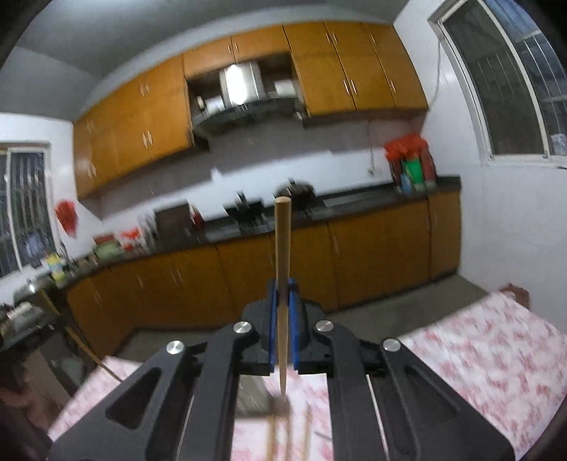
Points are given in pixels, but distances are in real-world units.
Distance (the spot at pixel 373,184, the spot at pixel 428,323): 1.33 m.
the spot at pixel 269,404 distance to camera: 0.32 m.
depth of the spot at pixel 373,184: 1.90 m.
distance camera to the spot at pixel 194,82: 1.49 m.
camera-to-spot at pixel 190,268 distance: 1.49 m.
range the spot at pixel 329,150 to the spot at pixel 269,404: 1.93 m.
